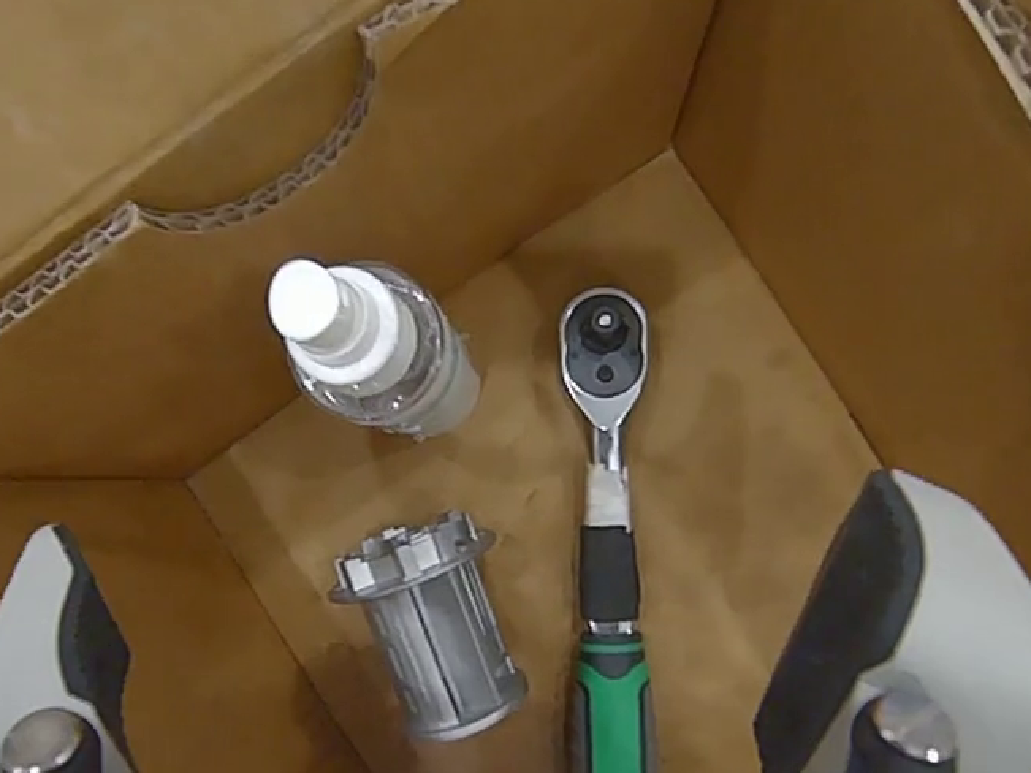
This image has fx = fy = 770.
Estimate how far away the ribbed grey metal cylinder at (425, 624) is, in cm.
23.6
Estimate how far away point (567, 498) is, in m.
0.281
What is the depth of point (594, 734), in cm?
25.8
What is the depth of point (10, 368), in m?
0.155
